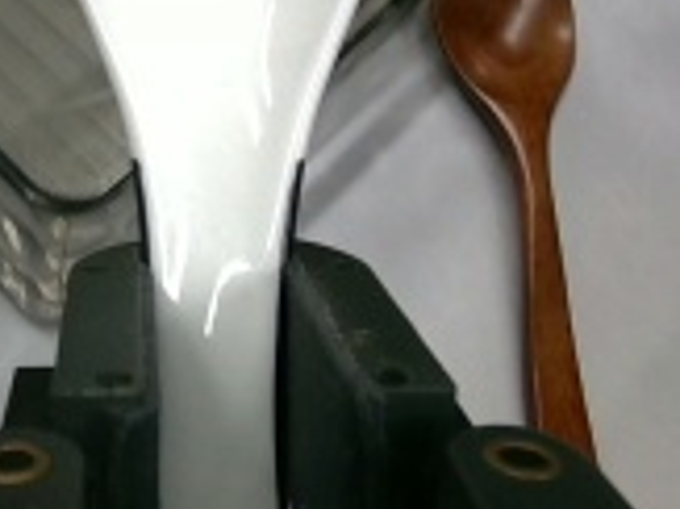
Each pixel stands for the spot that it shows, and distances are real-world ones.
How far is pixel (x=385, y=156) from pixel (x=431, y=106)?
About 2.2 centimetres
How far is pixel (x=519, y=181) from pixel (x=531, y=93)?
About 2.5 centimetres
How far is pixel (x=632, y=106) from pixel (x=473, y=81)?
About 5.5 centimetres
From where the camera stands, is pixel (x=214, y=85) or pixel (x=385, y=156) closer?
Pixel (x=214, y=85)
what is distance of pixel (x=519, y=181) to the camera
About 25.7 centimetres
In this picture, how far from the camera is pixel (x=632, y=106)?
About 28.8 centimetres
